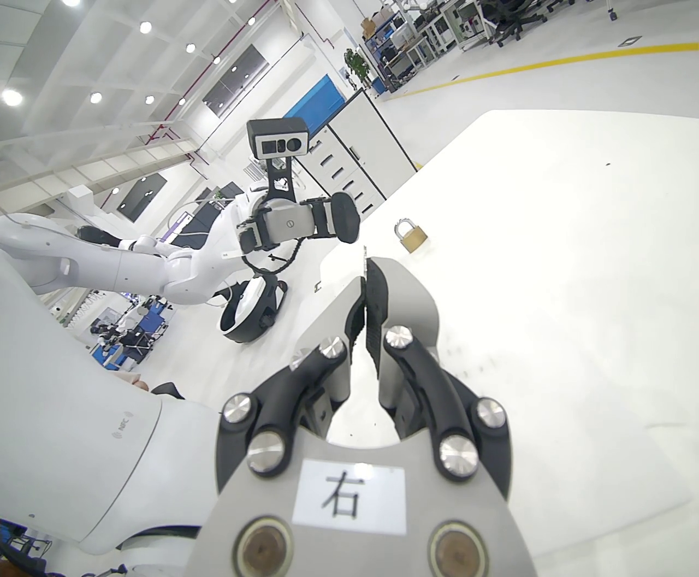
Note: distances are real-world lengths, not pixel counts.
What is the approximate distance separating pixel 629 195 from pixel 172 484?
66.3 centimetres

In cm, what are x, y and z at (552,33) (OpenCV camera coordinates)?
(202.3, -244.3, 246.0)

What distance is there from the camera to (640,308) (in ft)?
0.671

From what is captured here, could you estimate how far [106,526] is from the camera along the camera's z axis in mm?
281

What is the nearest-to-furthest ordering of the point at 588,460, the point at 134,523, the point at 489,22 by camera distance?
the point at 588,460 < the point at 134,523 < the point at 489,22

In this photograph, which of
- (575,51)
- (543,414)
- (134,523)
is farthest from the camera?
(575,51)

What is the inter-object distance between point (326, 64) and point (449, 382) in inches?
273.93

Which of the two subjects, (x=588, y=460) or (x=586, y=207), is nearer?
(x=588, y=460)

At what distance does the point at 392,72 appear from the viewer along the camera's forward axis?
16.370ft

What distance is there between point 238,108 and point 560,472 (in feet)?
22.514

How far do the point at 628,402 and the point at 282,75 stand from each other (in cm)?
688.7

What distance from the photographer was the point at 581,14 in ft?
7.498

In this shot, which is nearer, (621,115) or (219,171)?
(621,115)

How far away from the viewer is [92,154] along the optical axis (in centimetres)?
423.8

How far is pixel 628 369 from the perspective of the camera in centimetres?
18.8

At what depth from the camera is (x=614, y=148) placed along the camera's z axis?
1.030ft

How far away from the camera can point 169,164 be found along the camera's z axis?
526.1cm

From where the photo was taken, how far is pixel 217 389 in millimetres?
2363

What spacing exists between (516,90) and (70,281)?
10.114 feet

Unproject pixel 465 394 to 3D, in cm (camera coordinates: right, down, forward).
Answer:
(3.3, 3.6, 7.7)

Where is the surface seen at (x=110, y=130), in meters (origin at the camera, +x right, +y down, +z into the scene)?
(-4.221, -2.460, 4.190)

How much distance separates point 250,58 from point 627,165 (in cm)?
699.5

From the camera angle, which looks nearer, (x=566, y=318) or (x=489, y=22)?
(x=566, y=318)
